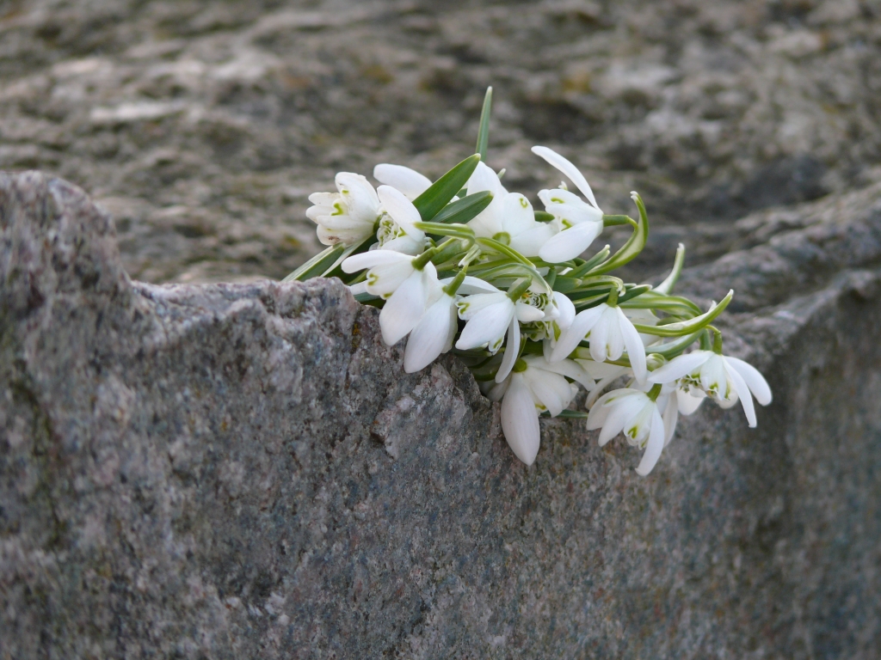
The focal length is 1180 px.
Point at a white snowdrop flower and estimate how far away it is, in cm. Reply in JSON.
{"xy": [717, 379], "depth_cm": 27.8}
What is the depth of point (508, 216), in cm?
27.9
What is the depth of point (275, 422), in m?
0.251
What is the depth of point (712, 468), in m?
0.343
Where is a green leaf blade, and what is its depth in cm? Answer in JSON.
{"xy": [445, 188], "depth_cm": 27.7}
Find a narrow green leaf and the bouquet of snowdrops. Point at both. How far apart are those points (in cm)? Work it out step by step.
Narrow green leaf: at (689, 323), depth ≈ 28.6 cm
Bouquet of snowdrops: at (528, 299), depth ≈ 27.1 cm
Offset in the image plane ≈ 4.0 cm
Depth offset = 28.6 - 27.1 = 1.5 cm
Total distance = sqrt(offset in the image plane^2 + depth offset^2) = sqrt(4.0^2 + 1.5^2) = 4.3 cm
